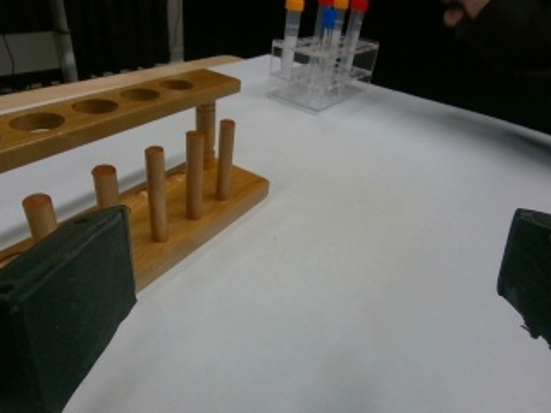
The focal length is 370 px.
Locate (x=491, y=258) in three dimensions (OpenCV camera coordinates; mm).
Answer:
(157, 38, 267)

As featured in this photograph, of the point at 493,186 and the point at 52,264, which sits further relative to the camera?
the point at 493,186

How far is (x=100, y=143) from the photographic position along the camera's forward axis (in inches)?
13.44

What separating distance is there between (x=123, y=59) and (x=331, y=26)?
87.26 inches

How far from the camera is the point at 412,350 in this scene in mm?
195

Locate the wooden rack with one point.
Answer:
(88,110)

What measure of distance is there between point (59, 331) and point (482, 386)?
195 mm

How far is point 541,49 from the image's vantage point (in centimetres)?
40.0

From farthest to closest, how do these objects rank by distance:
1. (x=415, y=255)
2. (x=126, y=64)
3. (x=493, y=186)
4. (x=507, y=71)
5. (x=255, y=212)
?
(x=126, y=64)
(x=507, y=71)
(x=493, y=186)
(x=255, y=212)
(x=415, y=255)

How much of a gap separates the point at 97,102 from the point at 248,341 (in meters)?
0.151

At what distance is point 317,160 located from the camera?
366 mm

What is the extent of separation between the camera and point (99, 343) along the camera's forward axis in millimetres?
73

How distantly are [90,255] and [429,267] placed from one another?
0.231m

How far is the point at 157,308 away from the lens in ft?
0.649

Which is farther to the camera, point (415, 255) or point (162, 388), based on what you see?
point (415, 255)

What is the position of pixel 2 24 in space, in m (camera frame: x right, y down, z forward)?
(-1.293, -0.862, 1.766)

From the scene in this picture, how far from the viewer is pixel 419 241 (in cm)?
27.4

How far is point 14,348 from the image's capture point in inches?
2.14
